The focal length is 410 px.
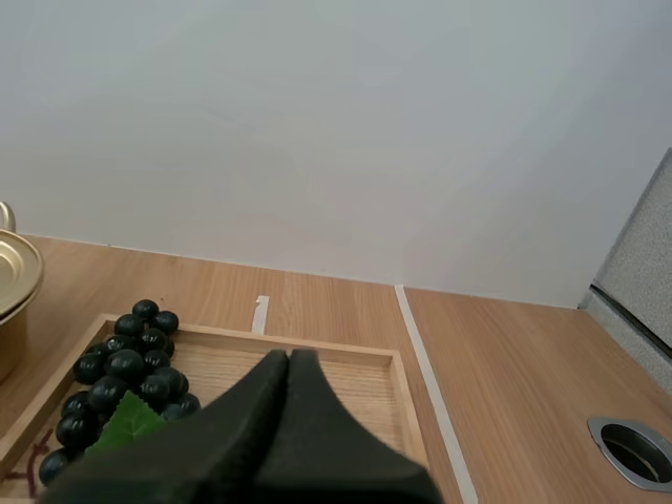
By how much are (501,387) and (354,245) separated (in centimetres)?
22.1

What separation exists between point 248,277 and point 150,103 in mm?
208

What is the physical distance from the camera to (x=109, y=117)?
1.327 feet

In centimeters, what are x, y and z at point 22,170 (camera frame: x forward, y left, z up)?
(42.7, 33.5, 9.1)

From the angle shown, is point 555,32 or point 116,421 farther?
point 555,32

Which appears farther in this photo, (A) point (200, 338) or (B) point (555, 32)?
(B) point (555, 32)

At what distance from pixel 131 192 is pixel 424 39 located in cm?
34.4

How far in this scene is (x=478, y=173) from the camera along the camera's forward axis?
1.491ft

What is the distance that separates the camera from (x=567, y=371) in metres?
0.430

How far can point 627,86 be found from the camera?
41.7 cm

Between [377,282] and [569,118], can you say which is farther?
[377,282]

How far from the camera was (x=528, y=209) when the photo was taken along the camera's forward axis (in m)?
0.480

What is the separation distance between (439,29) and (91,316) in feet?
1.371

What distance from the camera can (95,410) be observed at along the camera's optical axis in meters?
0.225

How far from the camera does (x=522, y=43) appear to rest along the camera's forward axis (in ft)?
1.281

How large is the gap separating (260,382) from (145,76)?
39.6cm

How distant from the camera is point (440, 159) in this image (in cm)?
44.4

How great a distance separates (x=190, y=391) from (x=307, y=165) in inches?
9.96

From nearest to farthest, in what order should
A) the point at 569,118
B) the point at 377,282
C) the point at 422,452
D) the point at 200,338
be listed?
the point at 422,452 → the point at 200,338 → the point at 569,118 → the point at 377,282

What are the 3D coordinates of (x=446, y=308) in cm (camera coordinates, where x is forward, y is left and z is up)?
(49.6, -13.2, -6.4)

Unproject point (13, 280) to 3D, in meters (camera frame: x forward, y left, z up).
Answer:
(0.286, 0.231, -0.018)

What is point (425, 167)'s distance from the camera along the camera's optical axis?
1.469 feet

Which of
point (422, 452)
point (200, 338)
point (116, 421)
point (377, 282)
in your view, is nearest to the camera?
point (116, 421)
